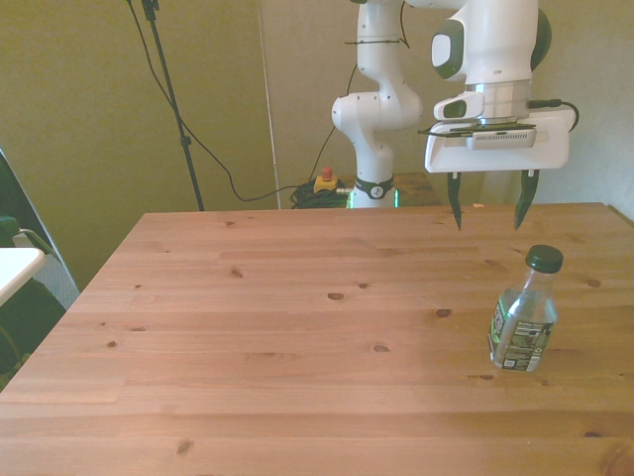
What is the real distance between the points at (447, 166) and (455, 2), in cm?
33.9
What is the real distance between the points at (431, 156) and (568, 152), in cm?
18.5
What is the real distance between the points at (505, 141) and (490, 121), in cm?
4.2
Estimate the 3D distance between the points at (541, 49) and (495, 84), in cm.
14.5
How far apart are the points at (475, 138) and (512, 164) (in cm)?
6.7
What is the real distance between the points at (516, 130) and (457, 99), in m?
0.10
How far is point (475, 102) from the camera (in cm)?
53.8
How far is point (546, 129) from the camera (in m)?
0.55
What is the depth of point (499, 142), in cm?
56.8
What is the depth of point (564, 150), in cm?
54.9
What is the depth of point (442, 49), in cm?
58.3
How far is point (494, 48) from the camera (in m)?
0.51
